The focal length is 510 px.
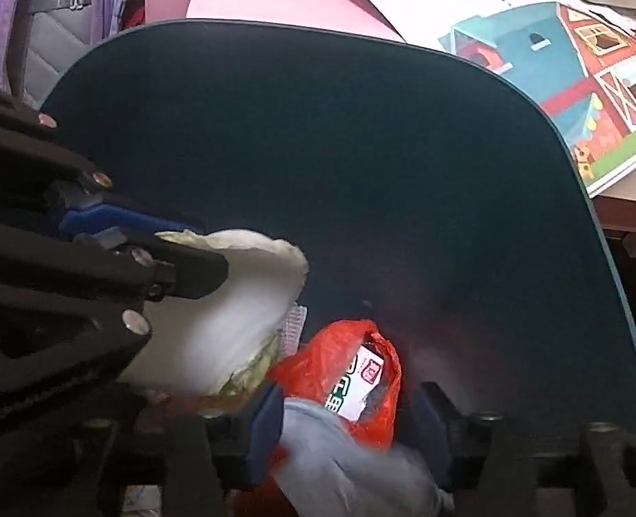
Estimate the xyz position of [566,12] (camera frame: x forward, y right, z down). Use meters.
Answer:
(0.257, 0.146, -0.149)

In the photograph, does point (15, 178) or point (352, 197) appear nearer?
point (15, 178)

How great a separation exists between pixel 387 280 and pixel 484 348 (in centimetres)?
9.7

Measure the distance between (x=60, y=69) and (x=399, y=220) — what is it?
539mm

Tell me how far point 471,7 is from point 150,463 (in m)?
0.264

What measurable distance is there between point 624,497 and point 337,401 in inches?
12.07

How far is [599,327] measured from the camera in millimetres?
165

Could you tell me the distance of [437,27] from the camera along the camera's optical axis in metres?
0.242

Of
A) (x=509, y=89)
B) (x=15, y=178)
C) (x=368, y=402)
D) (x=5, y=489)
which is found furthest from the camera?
(x=368, y=402)

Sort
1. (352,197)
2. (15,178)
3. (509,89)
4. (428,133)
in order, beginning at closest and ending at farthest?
(15,178) → (509,89) → (428,133) → (352,197)

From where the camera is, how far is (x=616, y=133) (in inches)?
9.21

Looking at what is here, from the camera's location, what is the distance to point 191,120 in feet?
0.809

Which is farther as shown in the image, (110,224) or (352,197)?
(352,197)

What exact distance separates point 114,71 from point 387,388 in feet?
0.896

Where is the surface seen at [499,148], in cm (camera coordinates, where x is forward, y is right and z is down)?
(23.5, 8.7, -5.4)

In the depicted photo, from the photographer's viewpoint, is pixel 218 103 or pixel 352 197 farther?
pixel 352 197

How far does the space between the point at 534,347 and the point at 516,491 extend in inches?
6.14

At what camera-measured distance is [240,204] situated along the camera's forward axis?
11.67 inches

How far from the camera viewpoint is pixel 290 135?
26.2 centimetres

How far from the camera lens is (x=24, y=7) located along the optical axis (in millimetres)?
538

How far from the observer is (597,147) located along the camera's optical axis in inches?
9.23

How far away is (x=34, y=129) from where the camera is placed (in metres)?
0.128

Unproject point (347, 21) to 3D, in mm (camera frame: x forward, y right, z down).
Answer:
(249, 14, -124)
